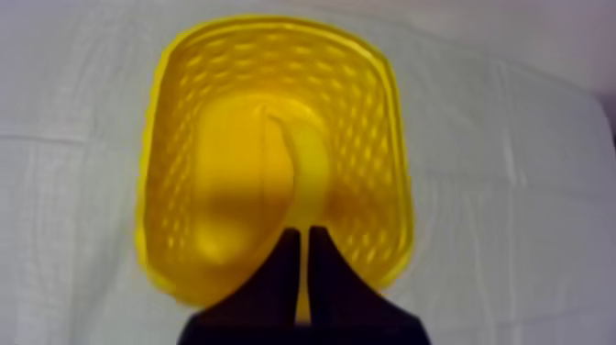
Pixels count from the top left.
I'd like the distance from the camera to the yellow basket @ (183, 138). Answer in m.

0.28 m or so.

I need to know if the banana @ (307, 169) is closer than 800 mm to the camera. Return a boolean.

true

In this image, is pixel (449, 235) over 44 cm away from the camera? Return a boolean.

false

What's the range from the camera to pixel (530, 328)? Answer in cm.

Pixel (530, 328) sits about 34 cm away.

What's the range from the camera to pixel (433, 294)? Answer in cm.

It's 33 cm away.

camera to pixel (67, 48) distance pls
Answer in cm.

About 31 cm.

